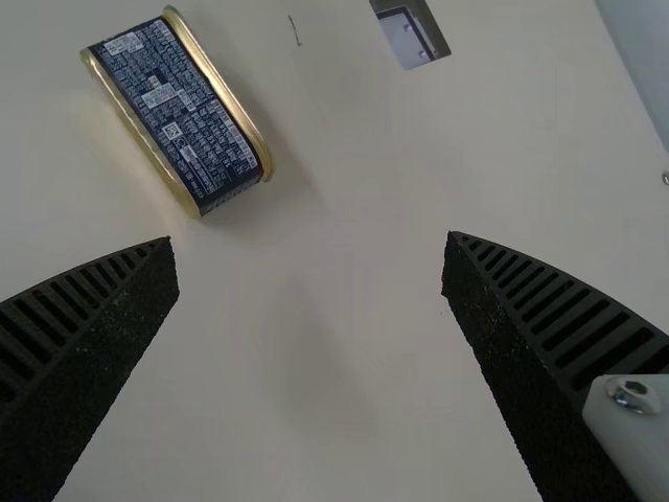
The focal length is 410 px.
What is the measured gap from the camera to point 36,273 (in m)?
0.221

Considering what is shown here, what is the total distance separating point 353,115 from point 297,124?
44 mm

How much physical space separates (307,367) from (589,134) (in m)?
0.332

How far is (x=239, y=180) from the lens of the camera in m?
0.216

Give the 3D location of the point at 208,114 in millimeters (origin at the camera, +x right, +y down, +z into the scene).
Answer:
(-63, -67, 203)

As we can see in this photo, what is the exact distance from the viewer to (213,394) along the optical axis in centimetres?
23.8

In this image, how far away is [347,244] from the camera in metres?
0.281

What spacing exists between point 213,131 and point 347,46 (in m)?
0.152

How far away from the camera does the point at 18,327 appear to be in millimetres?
77

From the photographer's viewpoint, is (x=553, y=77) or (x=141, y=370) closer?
(x=141, y=370)

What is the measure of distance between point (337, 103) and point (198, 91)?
116 mm

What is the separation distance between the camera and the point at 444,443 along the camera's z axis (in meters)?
0.283

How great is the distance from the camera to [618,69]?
0.406 meters

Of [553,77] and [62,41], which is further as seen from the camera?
[553,77]

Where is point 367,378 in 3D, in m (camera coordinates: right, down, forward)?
(0.021, 0.084, 0.271)

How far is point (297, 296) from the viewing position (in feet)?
0.867

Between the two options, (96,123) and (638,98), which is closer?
(96,123)
